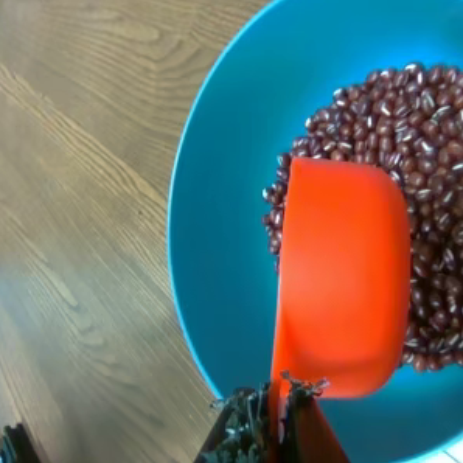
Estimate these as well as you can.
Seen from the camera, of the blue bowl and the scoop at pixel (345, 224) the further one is the blue bowl.
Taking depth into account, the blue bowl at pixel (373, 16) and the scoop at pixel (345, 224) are 10.4 cm apart.
